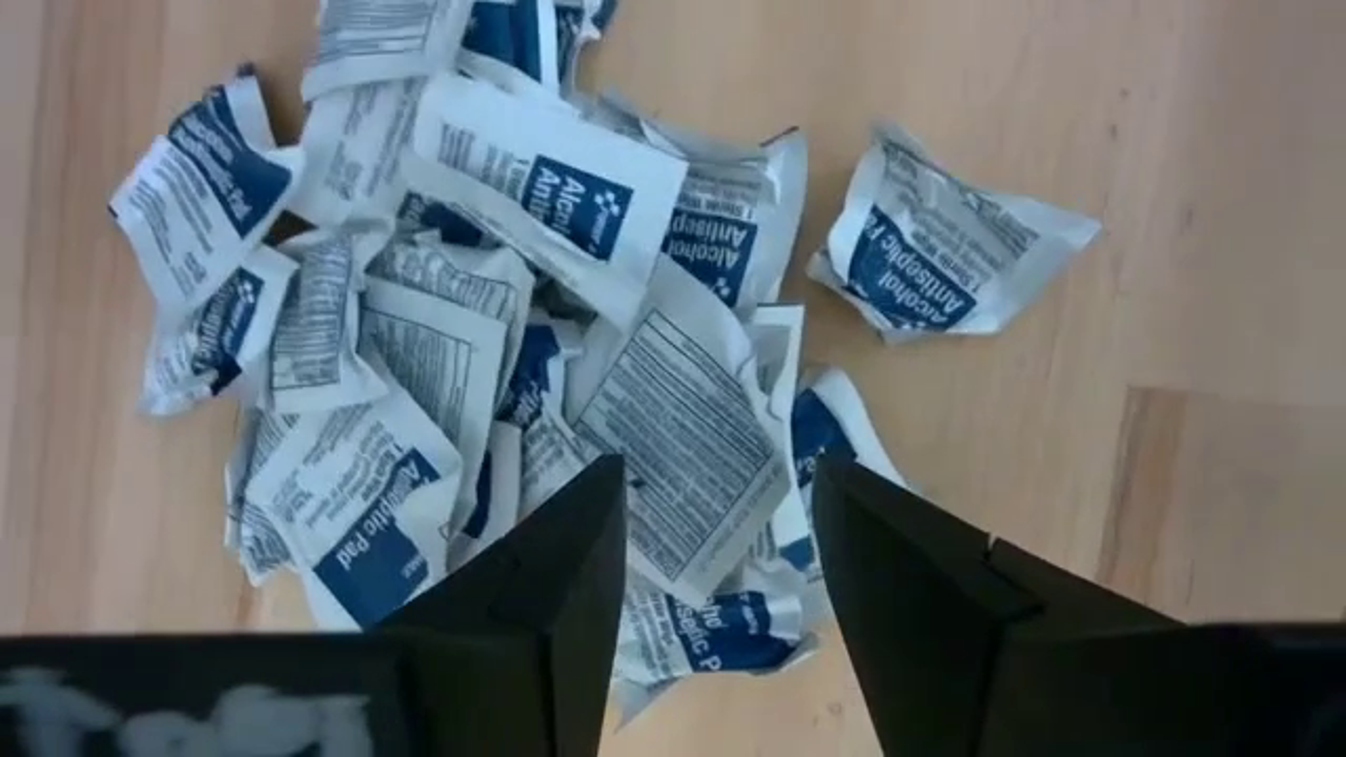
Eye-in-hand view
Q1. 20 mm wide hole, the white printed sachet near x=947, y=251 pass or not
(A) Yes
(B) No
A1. B

